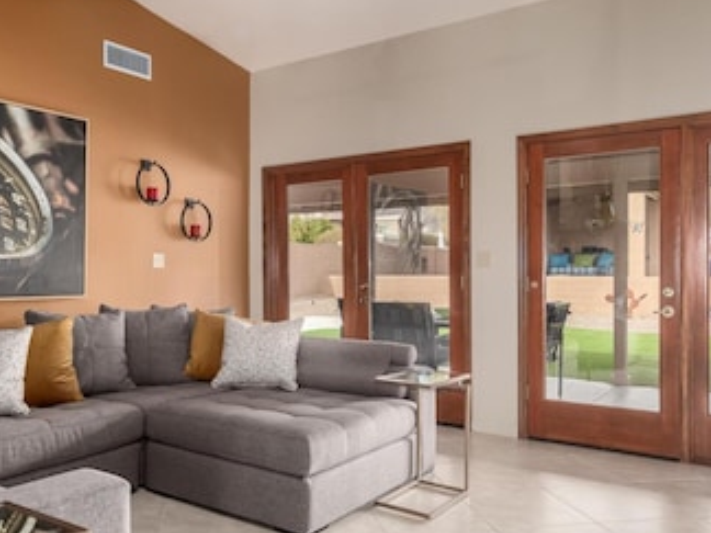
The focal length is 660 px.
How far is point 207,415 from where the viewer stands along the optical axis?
3.06 meters

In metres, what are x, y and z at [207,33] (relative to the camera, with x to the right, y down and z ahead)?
(-1.19, -1.84, 5.13)

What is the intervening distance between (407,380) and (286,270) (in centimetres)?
255

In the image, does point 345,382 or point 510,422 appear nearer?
point 345,382

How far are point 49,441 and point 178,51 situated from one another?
3.31 m

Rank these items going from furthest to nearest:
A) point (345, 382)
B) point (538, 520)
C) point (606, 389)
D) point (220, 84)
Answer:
point (220, 84) → point (606, 389) → point (345, 382) → point (538, 520)

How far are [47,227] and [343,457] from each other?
2.41 metres

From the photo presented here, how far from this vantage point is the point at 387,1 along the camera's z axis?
4537 millimetres

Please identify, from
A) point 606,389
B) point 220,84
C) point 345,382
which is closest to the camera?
point 345,382

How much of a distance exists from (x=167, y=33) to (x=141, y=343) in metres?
2.47

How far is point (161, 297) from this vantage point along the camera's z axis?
191 inches

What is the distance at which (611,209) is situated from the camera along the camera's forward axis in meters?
4.36

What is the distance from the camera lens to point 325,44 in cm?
521

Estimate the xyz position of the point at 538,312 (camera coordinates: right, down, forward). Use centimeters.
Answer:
(120, 31, 453)

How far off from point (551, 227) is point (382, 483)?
2.18 meters

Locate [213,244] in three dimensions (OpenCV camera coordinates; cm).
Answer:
(-119, -18, 536)

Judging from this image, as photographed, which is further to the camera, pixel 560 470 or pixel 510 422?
pixel 510 422

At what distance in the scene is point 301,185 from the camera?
557cm

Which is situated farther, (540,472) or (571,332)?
(571,332)

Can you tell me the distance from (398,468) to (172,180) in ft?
9.28

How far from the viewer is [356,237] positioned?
528 centimetres

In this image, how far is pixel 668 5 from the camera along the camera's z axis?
409cm

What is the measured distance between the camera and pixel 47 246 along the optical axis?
397cm
